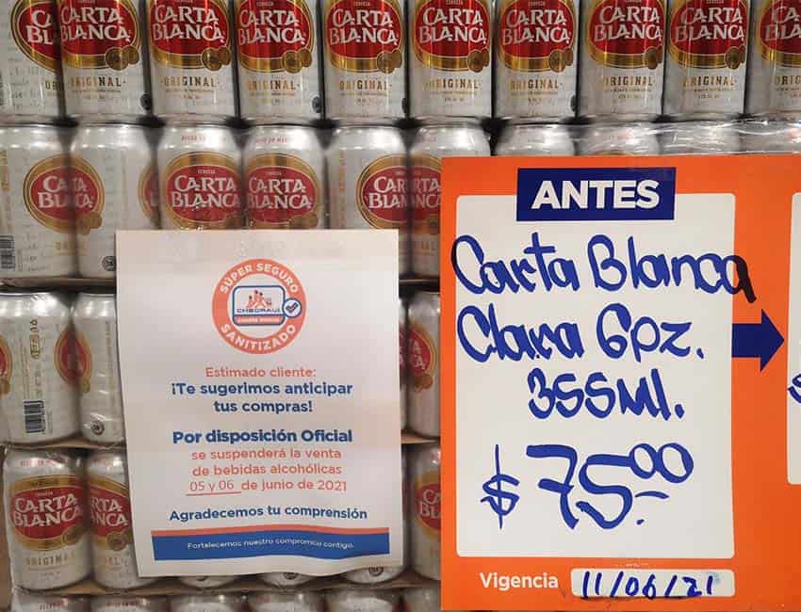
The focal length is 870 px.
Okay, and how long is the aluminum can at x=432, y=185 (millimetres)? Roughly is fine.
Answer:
122
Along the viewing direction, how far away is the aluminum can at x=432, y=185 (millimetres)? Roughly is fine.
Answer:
704
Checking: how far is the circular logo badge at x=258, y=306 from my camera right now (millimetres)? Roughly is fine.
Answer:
666
